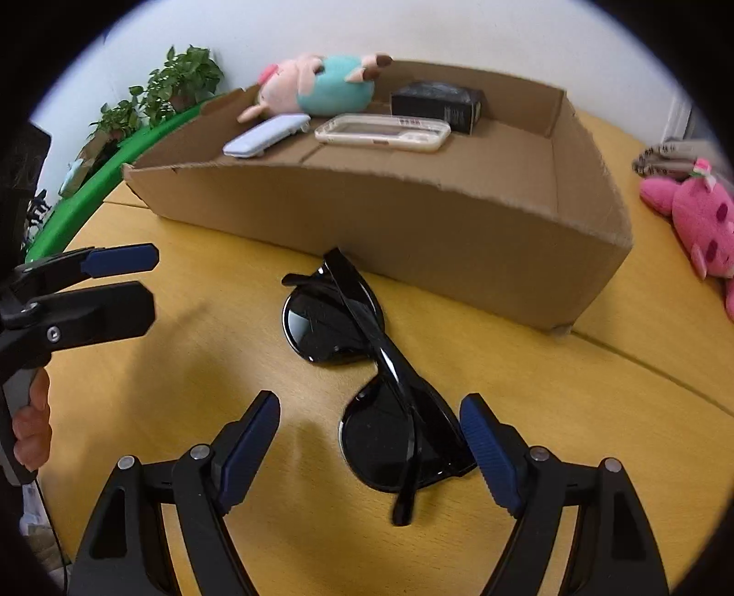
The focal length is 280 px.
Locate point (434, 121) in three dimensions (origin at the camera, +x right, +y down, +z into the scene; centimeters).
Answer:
(7.6, -23.0, 26.6)

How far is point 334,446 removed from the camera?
4.97 inches

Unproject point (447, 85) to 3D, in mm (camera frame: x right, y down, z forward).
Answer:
(107, -319, 277)

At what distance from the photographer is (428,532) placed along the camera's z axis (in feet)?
0.327

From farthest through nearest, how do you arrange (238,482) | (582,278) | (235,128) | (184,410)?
1. (235,128)
2. (184,410)
3. (582,278)
4. (238,482)

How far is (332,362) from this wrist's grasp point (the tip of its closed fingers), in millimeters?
30

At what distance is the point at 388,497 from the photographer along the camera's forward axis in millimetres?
111

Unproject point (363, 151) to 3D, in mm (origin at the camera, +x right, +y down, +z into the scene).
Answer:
(-7, -174, 259)

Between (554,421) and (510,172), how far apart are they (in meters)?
0.229

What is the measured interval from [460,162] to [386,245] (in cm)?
16.9

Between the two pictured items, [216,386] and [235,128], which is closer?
[216,386]

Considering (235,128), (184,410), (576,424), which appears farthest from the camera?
(235,128)

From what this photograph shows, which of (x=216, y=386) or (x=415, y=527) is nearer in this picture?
(x=415, y=527)

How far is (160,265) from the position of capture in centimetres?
21.4

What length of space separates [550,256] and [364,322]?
0.085m

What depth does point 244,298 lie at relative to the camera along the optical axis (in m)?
0.179

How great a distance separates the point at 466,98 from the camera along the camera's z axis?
0.788ft

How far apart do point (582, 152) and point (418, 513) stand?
10.19 inches

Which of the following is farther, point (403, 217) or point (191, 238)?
point (191, 238)

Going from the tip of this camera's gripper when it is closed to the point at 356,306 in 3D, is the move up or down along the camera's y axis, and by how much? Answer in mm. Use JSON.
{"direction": "up", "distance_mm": 41}

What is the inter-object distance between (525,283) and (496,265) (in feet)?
0.056

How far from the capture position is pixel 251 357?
0.510ft

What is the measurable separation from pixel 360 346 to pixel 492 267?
7.6 centimetres

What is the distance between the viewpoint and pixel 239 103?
0.978 ft

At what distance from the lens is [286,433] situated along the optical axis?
0.430 ft

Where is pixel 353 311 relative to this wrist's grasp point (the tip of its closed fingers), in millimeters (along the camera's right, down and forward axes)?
(-8, -39, 0)

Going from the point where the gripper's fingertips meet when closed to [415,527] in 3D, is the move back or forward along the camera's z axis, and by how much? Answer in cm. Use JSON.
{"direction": "back", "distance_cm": 2.7}
